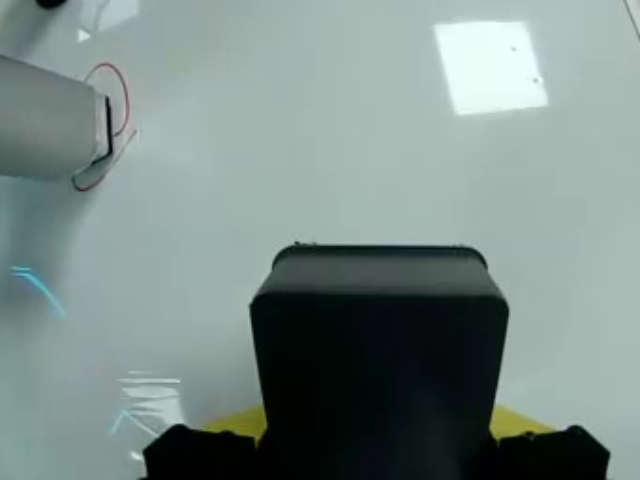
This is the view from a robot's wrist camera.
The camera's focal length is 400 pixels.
viewer distance to the eraser seen at 381,407 ... 76mm
spatial distance the eraser seen at 381,407 to the spot at pixel 569,417 ... 164mm
measured depth of the spot at pixel 616,400 ... 163mm
the spot at pixel 359,299 camera depth ... 71mm
range the spot at pixel 359,299 to the spot at pixel 616,400 ... 199mm
depth difference (the spot at pixel 199,255 farther than the spot at pixel 419,441) ... 118mm
the spot at pixel 612,246 z-depth ... 163mm
